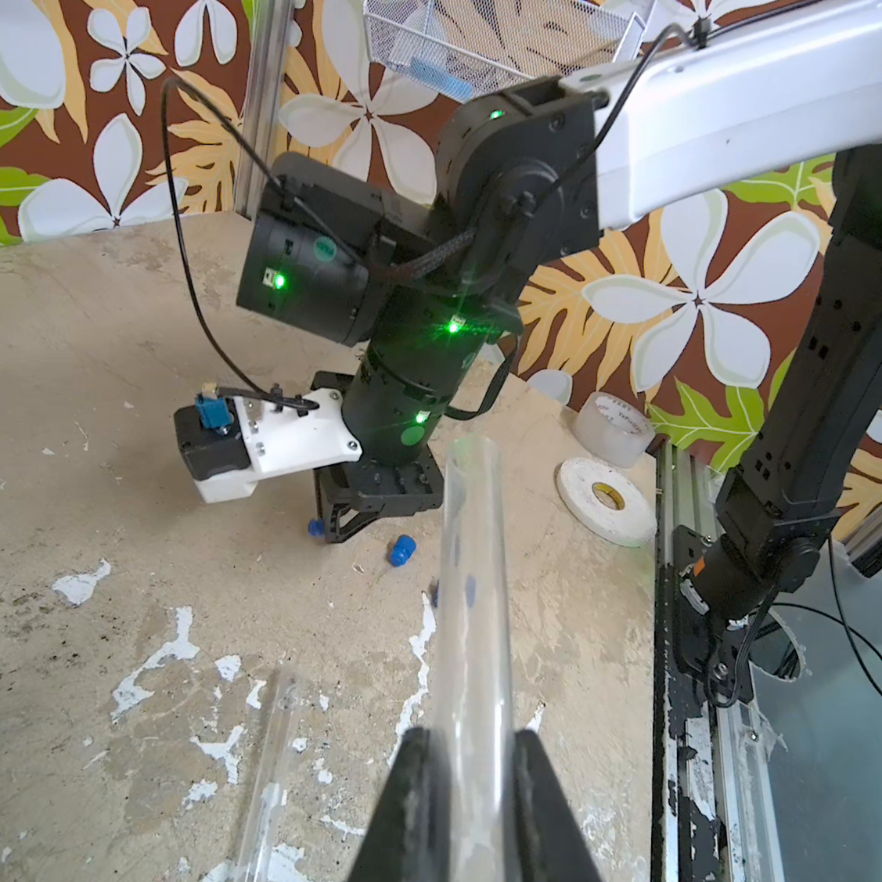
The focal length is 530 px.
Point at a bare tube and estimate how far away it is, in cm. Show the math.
Pixel: (469, 696)
Edges: (432, 690), (510, 686)
Span in the image = √((510 - 432)² + (690 - 686)²) = 78 px
True span ≈ 1.3 cm
Depth = focal length · true span / span in the image = 530 · 1.3 / 78 = 8.8 cm
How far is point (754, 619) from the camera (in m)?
0.513
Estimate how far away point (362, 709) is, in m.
0.322
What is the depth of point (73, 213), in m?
0.588
